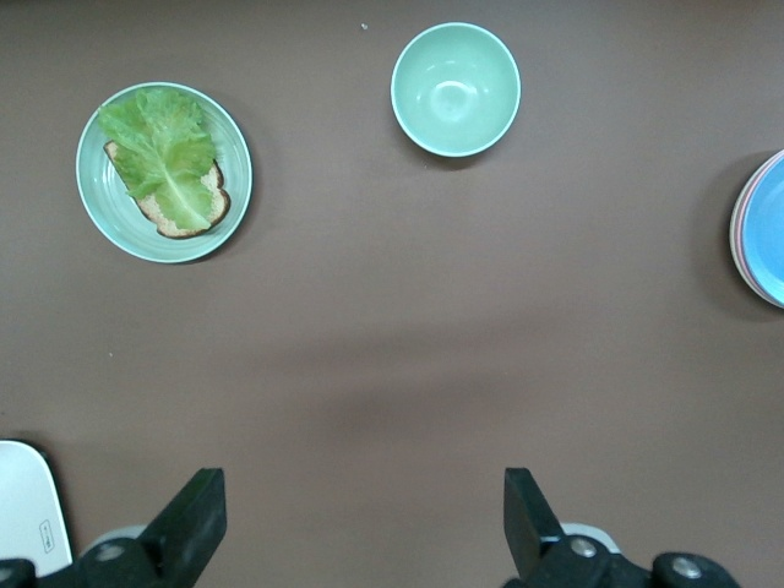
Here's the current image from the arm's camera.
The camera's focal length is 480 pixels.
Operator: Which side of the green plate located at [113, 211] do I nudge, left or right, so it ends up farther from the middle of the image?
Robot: Right
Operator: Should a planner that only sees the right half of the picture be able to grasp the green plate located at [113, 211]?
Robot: No
